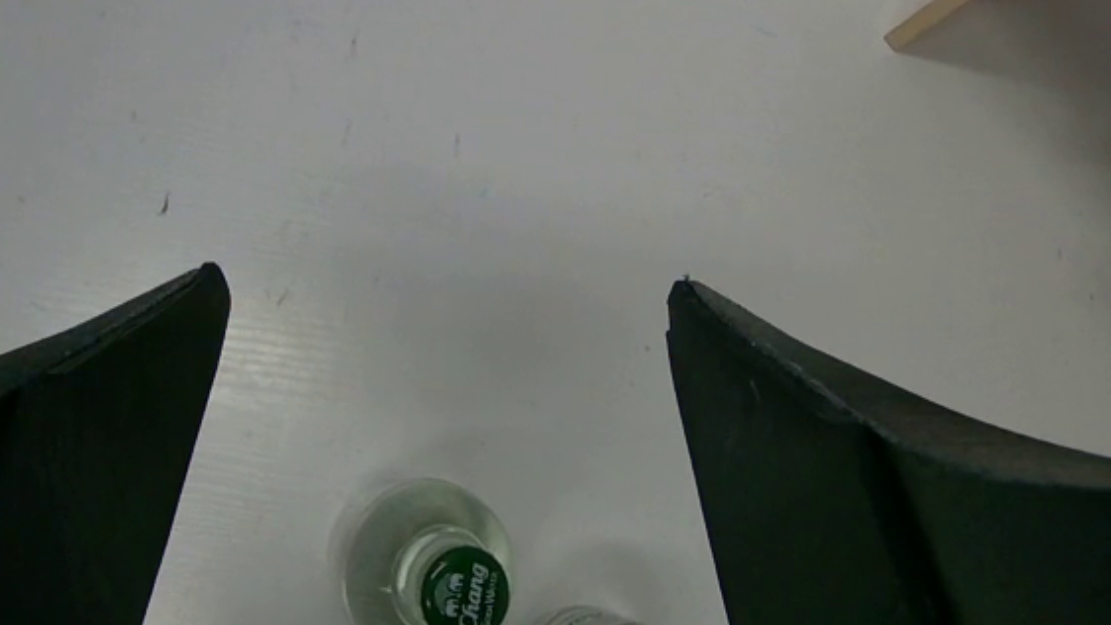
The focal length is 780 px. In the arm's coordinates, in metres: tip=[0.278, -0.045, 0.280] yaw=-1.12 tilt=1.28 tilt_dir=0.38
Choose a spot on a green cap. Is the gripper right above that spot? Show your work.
Green cap: pixel (467, 582)
Spot straight below the gripper: (328, 430)
Offset right in the picture ≈ 0.032 m
Offset up in the picture ≈ -0.059 m
Picture right, in the arm's axes = (cos(yaw), sin(yaw)) = (cos(-1.12), sin(-1.12)) = (0.436, -0.900)
Picture up, in the arm's axes = (-sin(yaw), cos(yaw)) = (0.900, 0.436)
Move = offset right × picture right + offset up × picture up = 0.032 × (0.436, -0.900) + (-0.059) × (0.900, 0.436) = (-0.039, -0.055) m
New position = tip + move = (0.278, -0.045) + (-0.039, -0.055) = (0.239, -0.100) m
Length of the move = √((-0.039)² + (-0.055)²) = 0.067 m
Lined up (within 0.02 m)? 0.067 ≥ 0.02, so no
